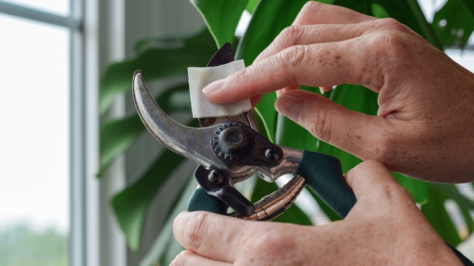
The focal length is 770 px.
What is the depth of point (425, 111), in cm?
36.3
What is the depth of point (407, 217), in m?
0.325
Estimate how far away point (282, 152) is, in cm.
37.3
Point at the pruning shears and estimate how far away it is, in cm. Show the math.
Position in the image: (240, 160)
Edges: (135, 105), (348, 211)
Apparent span = √((348 − 135)² + (211 − 105)²) = 238 px
True span ≈ 11.4 cm
Distance from the camera = focal length × true span / apparent span = 770 × 11.4 / 238 = 36.9 cm
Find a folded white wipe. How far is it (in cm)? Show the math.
Position in the image: (208, 79)
Edges: (206, 67), (222, 116)
Apparent span = √((222 − 206)² + (116 − 67)²) = 52 px
True span ≈ 2.5 cm
Distance from the camera = focal length × true span / apparent span = 770 × 2.5 / 52 = 37.0 cm
